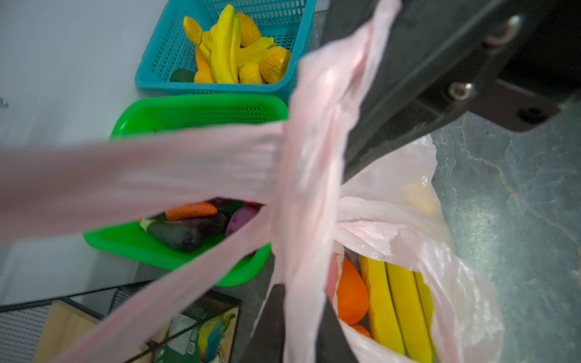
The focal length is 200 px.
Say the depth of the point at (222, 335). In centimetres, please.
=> 28.0
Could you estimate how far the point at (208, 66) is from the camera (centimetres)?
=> 44.2
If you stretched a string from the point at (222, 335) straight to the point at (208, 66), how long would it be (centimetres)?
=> 46.6
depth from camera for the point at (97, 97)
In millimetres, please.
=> 376
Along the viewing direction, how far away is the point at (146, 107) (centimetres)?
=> 40.1
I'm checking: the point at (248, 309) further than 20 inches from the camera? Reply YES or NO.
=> NO.
